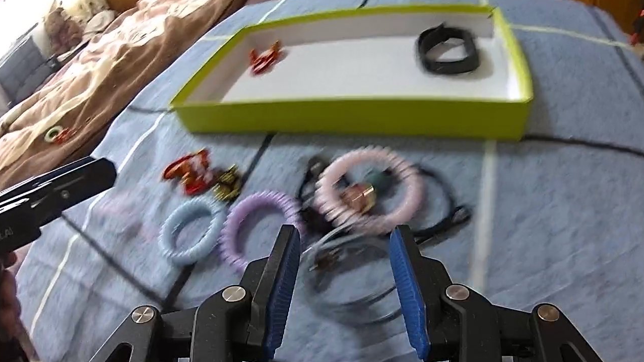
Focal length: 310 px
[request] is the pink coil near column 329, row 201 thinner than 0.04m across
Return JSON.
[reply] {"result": false}
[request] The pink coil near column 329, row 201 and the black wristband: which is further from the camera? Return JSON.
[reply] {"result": "black wristband"}
